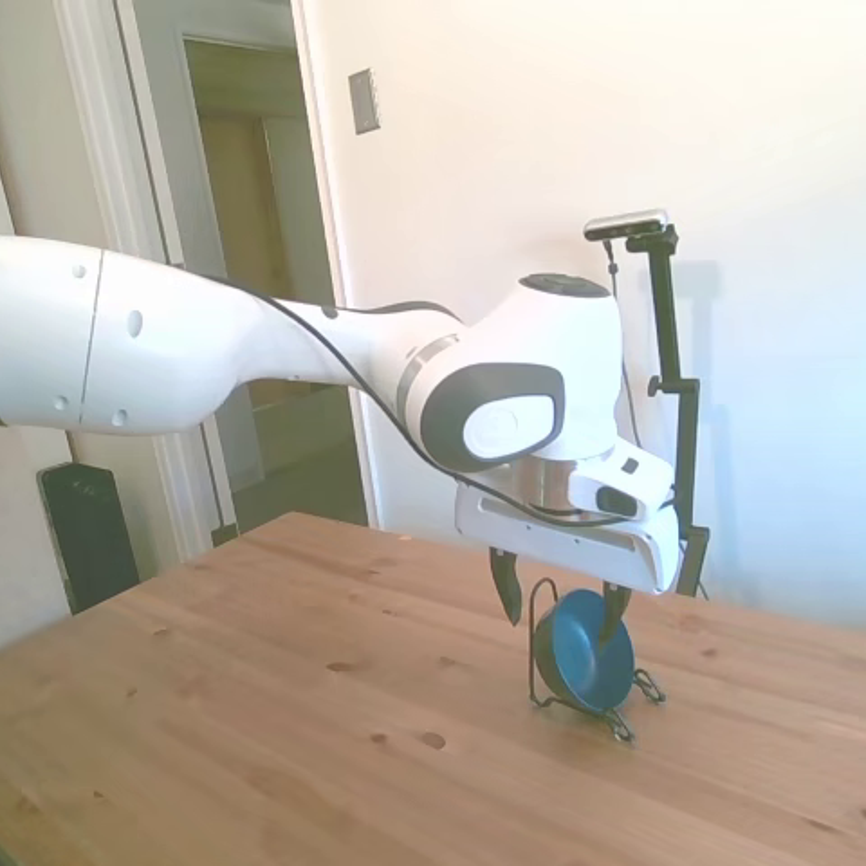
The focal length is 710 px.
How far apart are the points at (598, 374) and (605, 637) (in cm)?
26.0
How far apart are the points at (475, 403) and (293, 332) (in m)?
0.154
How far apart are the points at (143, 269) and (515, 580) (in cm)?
43.6
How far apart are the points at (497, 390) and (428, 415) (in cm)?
5.0
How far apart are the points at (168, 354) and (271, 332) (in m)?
0.136
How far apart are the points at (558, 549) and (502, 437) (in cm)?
16.7
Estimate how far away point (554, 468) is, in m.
0.550
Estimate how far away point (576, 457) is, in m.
0.547
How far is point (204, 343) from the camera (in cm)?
41.0
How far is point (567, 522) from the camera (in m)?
0.600
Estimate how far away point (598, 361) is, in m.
0.512
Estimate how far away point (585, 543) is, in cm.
59.6
